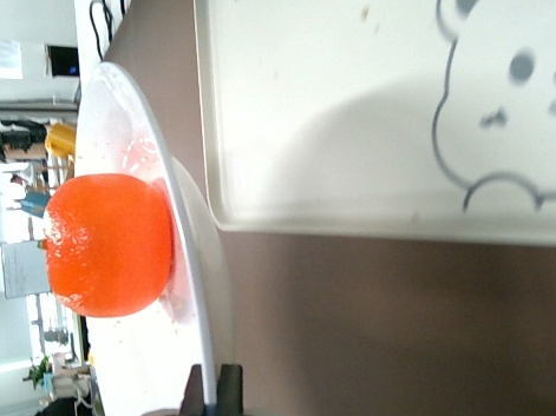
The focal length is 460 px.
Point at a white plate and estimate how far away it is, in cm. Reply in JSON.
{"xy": [145, 351], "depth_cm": 26.6}
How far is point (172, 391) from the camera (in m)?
0.24
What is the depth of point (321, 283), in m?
0.28
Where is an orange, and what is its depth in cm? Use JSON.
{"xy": [109, 225], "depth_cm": 19.5}
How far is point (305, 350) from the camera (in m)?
0.30
